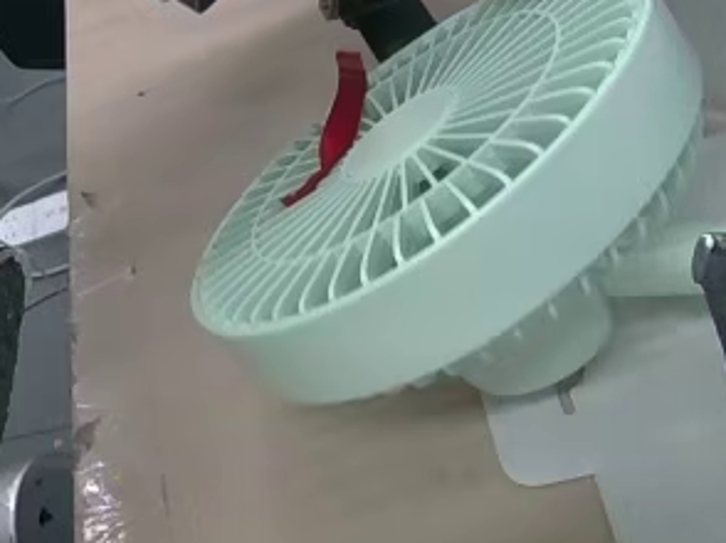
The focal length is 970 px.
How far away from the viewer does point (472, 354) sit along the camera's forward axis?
0.209 meters

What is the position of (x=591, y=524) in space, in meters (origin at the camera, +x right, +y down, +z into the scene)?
(0.057, 0.063, 0.253)

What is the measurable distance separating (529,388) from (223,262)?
90 mm

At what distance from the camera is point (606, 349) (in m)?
0.282

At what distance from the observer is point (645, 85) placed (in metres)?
0.209

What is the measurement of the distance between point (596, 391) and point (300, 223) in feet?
0.308

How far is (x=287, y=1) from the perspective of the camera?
42.7 cm

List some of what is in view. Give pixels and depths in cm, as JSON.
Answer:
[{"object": "fan", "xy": [455, 181], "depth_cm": 20.8}]

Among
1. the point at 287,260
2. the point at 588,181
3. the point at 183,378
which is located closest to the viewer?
the point at 588,181

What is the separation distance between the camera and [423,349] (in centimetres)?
20.5

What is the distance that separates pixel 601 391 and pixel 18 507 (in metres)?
0.282

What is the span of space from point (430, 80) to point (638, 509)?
0.126 m

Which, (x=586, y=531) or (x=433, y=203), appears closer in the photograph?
(x=433, y=203)

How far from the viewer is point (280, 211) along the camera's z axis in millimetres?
275

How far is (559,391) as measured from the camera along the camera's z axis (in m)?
0.277

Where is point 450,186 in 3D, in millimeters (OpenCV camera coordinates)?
(18, -19, 207)

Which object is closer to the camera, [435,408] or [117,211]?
[435,408]

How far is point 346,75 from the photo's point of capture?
0.953 feet
